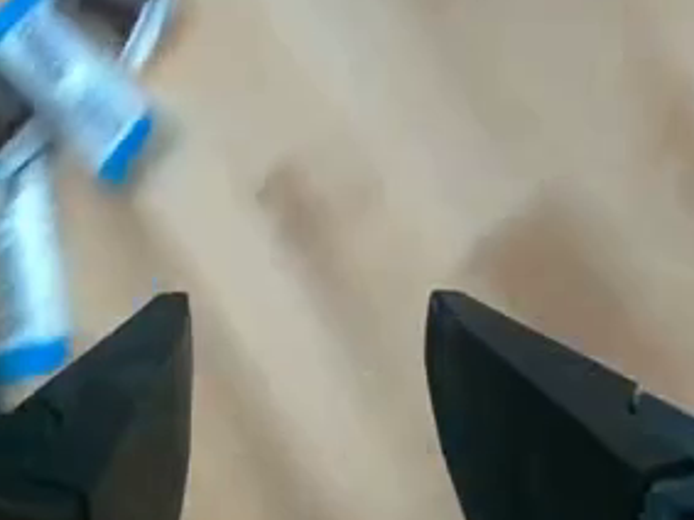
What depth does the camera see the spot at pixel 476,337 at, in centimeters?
9.1 centimeters
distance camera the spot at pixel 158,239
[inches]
12.1 inches
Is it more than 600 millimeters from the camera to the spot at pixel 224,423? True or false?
false
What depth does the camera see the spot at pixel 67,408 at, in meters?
0.070 meters
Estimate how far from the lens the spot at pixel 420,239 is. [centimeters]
28.3 centimeters
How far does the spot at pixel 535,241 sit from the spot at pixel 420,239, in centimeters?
3.8 centimeters
